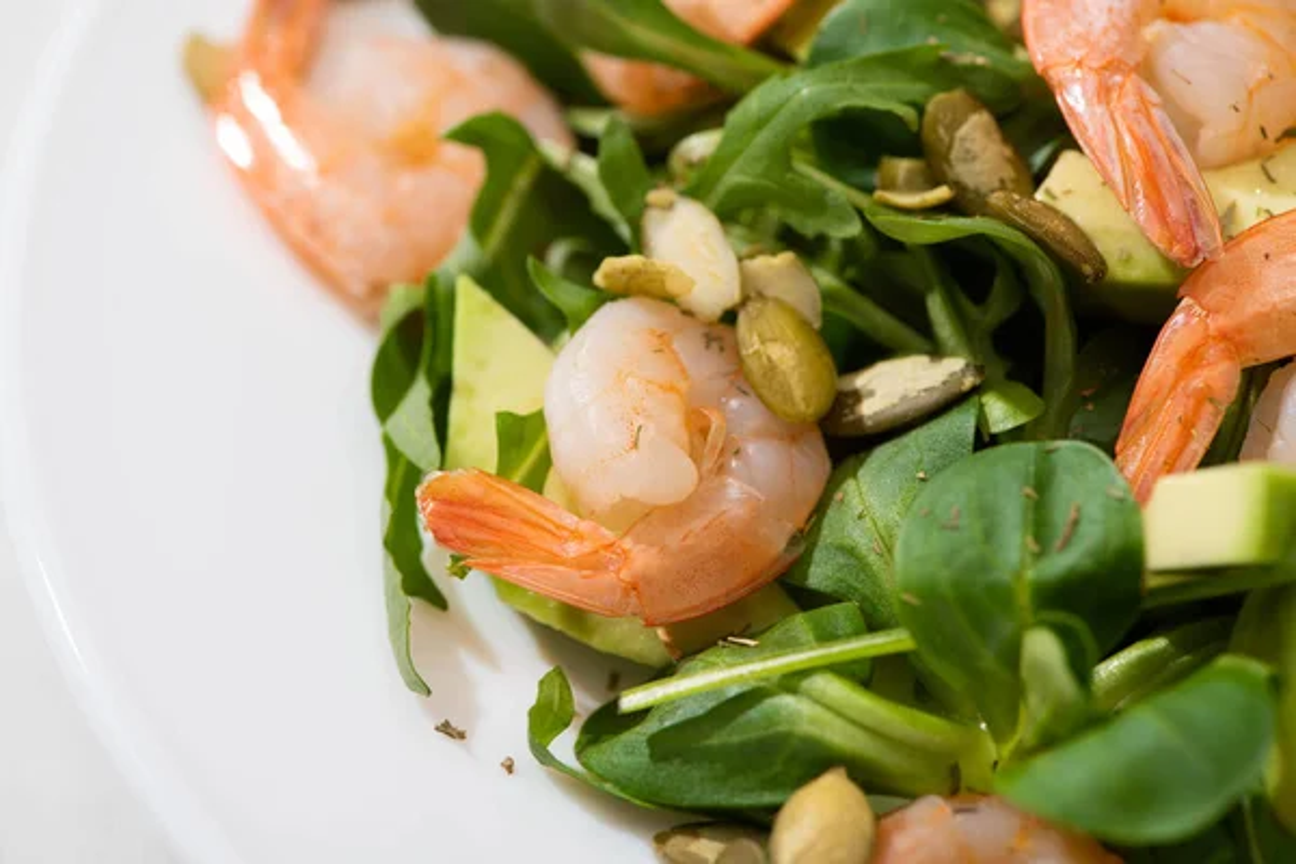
- The shrimp tail at (528,541), length end to end? (in centimeters)
- Approx. 2.4 cm
- Okay, and how long is the pumpkin seed at (899,394)? (in centimeters)
- Approx. 1.7 cm
- Does the cooked shrimp at (644,476) have a width larger than 5 cm? Yes or no?
- No
- Determine the distance from the leaf stem at (767,668) to the pumpkin seed at (899,394). (in centimeters)
- Approx. 3.6 cm
- width of the pumpkin seed at (899,394)? (in centimeters)
- Approx. 0.7 cm
- Tell me the actual length of the avocado slice at (471,446). (in centimeters)
- Approx. 4.8 cm
- What does the shrimp tail at (528,541) measure across? (in centimeters)
- Approx. 0.9 cm
